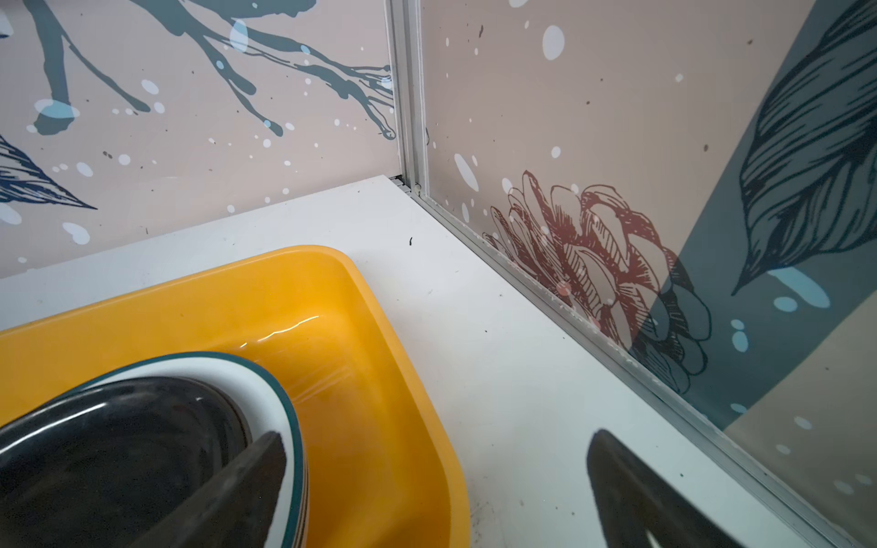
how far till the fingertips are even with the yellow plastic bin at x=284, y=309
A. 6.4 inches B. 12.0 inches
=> A
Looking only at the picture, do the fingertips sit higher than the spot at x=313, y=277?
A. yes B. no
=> B
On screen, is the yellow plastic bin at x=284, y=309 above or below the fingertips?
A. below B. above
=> B
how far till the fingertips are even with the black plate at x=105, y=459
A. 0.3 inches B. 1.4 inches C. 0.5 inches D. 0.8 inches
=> B
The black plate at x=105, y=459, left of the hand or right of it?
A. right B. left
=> B
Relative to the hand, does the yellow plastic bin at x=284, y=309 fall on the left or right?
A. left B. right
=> A
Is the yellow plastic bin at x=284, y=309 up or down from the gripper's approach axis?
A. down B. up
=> A
